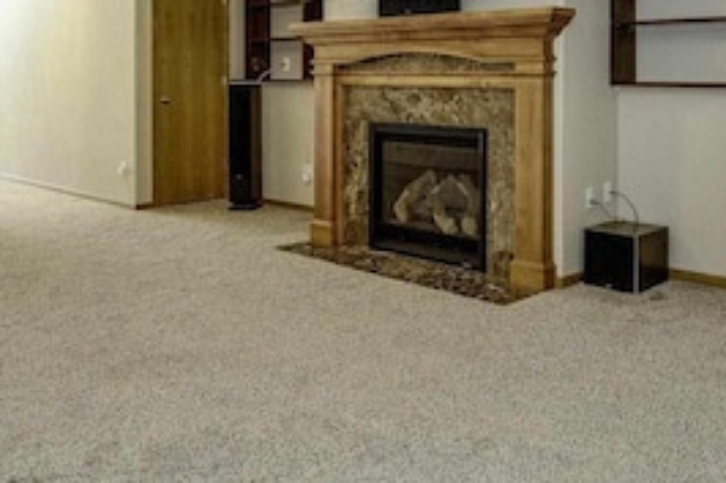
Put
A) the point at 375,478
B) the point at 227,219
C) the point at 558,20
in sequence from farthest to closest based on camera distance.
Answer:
the point at 227,219 → the point at 558,20 → the point at 375,478

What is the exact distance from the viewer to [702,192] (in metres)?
4.49

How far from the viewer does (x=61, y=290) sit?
4.20m

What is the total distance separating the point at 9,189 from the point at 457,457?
6167 millimetres

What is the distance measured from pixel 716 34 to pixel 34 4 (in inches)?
226

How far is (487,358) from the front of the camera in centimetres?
335

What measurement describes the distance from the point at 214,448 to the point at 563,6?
276 centimetres

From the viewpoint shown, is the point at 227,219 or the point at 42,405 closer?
the point at 42,405

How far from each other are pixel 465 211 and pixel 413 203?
35cm

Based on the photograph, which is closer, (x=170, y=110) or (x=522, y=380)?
(x=522, y=380)

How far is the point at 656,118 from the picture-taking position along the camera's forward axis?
4.60 meters

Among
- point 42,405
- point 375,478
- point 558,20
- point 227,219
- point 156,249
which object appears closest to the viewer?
point 375,478

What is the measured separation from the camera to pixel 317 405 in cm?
284

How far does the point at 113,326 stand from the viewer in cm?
365

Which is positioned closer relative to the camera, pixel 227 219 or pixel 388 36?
pixel 388 36

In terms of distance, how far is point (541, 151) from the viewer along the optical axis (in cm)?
432

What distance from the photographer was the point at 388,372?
125 inches

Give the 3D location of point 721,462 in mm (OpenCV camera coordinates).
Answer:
(951, 575, 2507)

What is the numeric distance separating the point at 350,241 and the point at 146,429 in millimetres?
2787

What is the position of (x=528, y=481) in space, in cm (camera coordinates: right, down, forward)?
(41, 60, 236)

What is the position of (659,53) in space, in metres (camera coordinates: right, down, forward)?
(1.53, -0.98, 4.57)

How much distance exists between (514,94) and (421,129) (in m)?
0.65

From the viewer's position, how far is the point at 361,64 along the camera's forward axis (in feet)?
16.6
